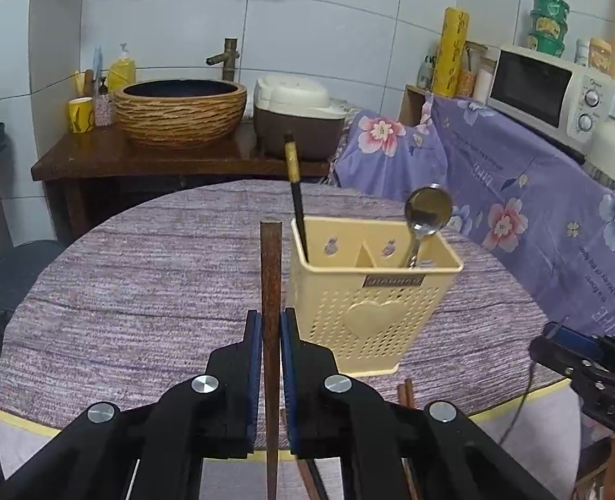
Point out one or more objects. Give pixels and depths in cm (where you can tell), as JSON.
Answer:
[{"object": "round table", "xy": [139, 283], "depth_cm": 39.6}, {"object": "cream plastic holder", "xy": [372, 299], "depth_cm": 27.0}, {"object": "gold band", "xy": [292, 165]}]

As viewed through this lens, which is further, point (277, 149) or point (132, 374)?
point (277, 149)

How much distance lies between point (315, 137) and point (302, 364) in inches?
30.34

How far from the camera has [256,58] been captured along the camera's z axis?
105.7 centimetres

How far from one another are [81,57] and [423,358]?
1303 mm

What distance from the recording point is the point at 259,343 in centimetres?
10.2

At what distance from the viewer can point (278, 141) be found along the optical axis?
0.795 m

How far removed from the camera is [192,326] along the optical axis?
36.2 centimetres

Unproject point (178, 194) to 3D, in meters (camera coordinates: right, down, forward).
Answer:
(-0.242, -0.104, 0.598)

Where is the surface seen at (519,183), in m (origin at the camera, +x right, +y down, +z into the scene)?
(0.595, -0.174, 0.792)

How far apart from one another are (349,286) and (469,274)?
37.3cm

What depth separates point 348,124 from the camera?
0.963m

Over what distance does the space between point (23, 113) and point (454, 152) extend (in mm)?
1311

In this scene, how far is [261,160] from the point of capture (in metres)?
0.806

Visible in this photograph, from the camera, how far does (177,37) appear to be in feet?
3.035

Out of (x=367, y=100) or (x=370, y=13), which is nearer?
(x=370, y=13)

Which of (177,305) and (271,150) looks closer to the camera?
(177,305)

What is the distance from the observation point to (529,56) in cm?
76.4
